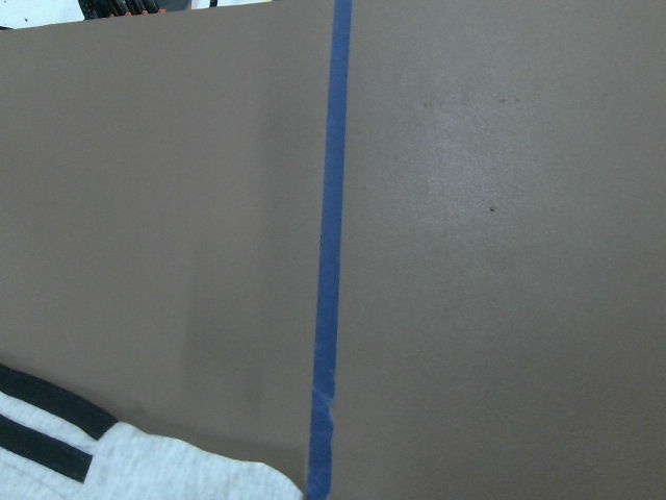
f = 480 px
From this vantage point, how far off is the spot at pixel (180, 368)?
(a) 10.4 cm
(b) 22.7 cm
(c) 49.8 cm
b
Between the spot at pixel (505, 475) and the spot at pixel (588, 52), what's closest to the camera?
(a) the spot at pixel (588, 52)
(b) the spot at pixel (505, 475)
b
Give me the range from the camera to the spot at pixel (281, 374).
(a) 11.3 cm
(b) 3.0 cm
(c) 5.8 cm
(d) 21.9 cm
d
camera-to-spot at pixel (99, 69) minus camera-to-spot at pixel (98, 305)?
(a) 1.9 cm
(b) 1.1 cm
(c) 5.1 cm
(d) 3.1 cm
c
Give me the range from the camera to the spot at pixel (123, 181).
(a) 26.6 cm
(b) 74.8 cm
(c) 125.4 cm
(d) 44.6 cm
a
